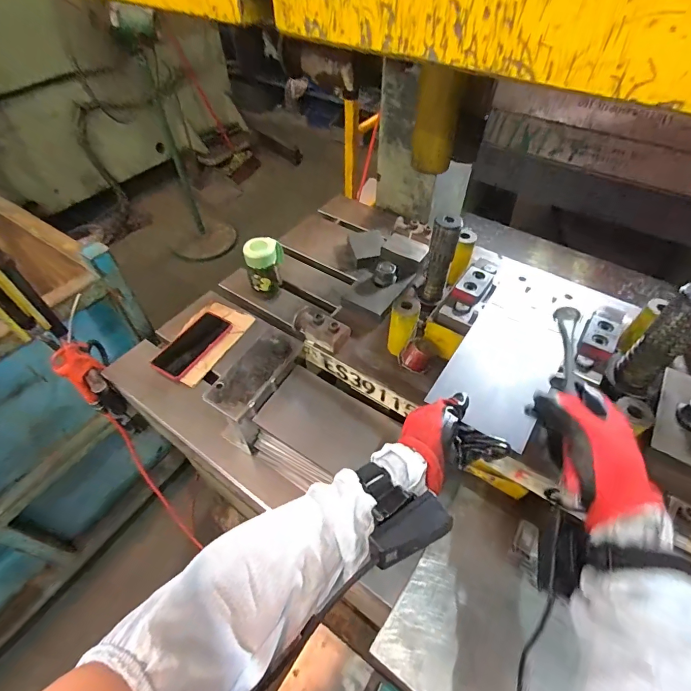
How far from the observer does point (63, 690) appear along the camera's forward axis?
0.693 ft

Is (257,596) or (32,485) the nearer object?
(257,596)

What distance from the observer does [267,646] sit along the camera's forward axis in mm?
286

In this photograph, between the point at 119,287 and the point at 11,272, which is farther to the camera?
the point at 119,287

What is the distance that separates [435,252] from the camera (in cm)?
56.9

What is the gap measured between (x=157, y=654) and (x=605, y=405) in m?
0.407

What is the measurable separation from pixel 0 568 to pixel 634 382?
1641 mm

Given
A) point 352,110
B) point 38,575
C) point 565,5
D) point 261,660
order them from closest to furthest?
1. point 565,5
2. point 261,660
3. point 352,110
4. point 38,575

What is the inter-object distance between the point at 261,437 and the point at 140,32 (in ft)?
6.886

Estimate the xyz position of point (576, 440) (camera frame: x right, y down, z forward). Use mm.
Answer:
(203, 84, 343)

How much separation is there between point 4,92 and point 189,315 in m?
2.204

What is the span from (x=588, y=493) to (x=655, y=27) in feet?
1.080

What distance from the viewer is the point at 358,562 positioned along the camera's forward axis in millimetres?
319

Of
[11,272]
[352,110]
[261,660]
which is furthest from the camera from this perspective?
[352,110]

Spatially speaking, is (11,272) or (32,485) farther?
(32,485)

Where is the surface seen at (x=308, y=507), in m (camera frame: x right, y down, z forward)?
(-0.032, 0.139, 0.336)

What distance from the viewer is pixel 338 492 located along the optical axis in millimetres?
346

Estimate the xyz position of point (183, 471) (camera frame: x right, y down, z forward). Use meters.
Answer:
(-0.685, 0.532, 1.654)

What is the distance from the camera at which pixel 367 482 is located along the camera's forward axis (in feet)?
1.173

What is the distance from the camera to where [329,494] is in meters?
0.347

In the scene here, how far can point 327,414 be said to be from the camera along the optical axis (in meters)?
0.608

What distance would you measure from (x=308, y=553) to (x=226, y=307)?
681 millimetres

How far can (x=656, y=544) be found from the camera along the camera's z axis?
0.953ft
